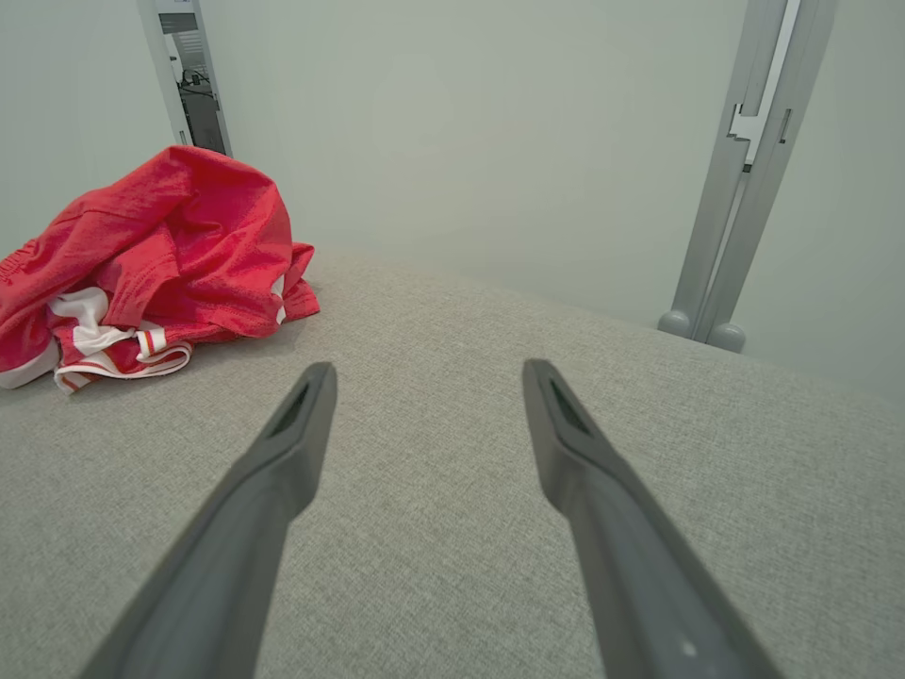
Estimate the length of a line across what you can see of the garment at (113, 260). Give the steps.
Real size ≈ 13.4 cm
Edges: (78, 198), (175, 371)
Size in the image = √((175 - 78)² + (371 - 198)²) = 198 px
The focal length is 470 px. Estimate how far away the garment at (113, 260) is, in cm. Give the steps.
Distance = focal length · real size / size in the image = 470 · 13.4 / 198 = 31.8 cm
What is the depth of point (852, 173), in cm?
47.3
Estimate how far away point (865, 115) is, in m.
0.448
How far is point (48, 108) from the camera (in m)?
0.672
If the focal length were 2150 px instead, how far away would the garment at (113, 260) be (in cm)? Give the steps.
Distance = focal length · real size / size in the image = 2150 · 13.4 / 198 = 145.5 cm
